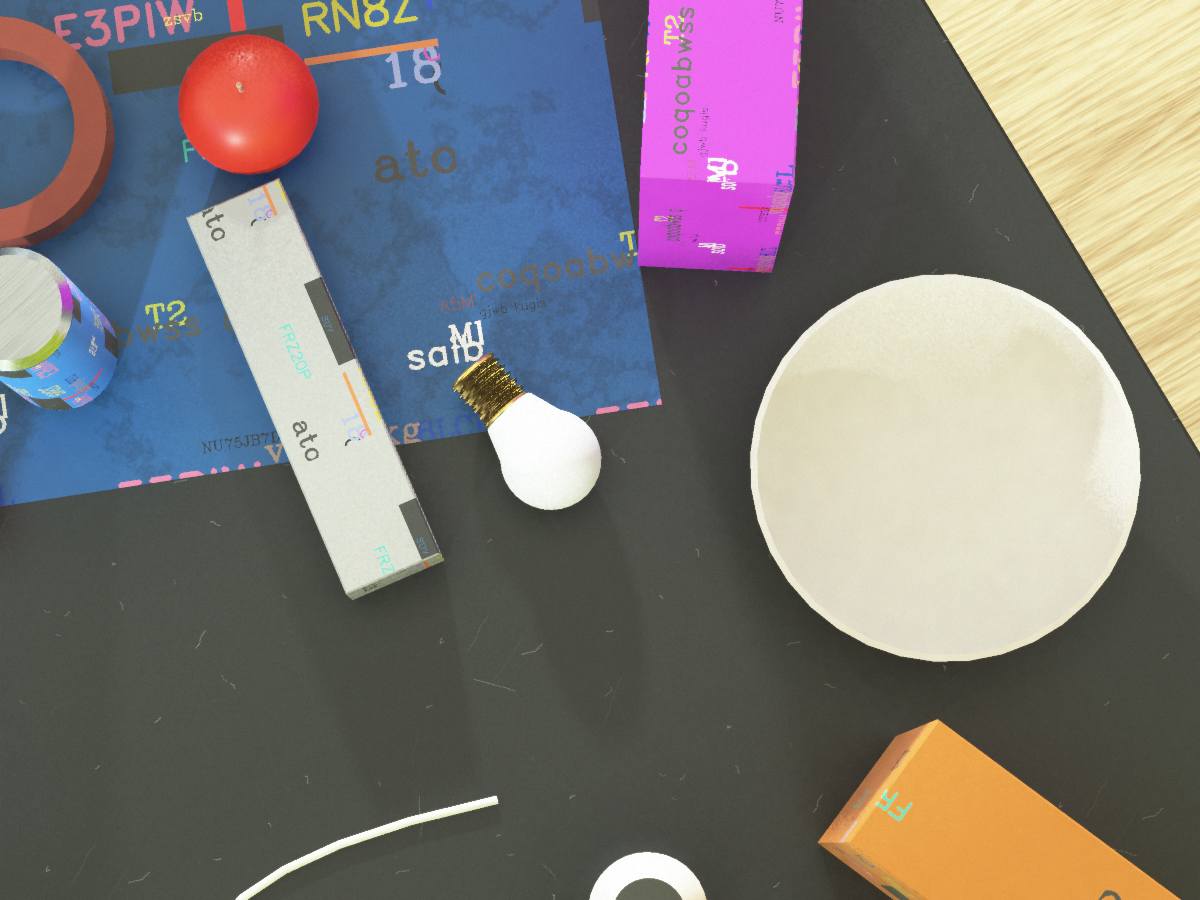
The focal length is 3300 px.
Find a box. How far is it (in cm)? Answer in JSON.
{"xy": [315, 389], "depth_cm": 148.1}
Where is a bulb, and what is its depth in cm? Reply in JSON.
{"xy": [532, 437], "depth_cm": 147.1}
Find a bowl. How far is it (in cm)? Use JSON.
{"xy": [945, 468], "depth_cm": 150.8}
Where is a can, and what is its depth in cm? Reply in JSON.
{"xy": [51, 334], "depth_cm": 138.6}
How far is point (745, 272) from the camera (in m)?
1.523
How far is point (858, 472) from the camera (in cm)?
150.8
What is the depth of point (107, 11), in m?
1.540
